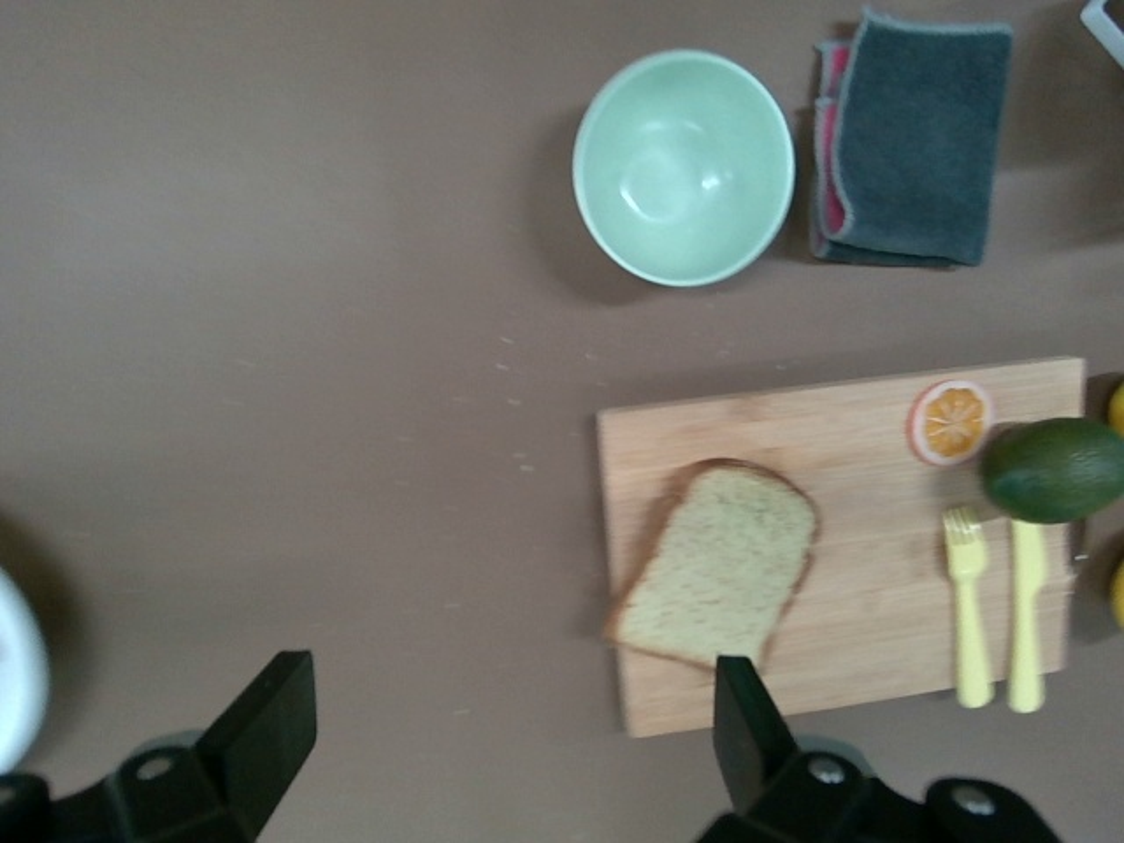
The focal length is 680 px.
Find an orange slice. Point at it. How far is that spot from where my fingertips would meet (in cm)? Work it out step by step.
Where the fingertips would meet: pixel (521, 671), depth ≈ 16.4 cm
Orange slice: pixel (951, 417), depth ≈ 44.8 cm
Ahead = object depth - fingertip depth = 44.8 - 16.4 = 28.4 cm
Right of the fingertips ≈ 26.6 cm
Down from the fingertips ≈ -6.5 cm
Straight-line distance = √(ahead² + right² + down²) = √(28.4² + 26.6² + (-6.5)²) = 39.5 cm
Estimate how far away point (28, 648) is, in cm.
40.9
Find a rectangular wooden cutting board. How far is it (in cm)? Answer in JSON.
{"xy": [864, 633], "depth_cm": 48.3}
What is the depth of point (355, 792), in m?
0.482
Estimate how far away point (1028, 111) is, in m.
0.428
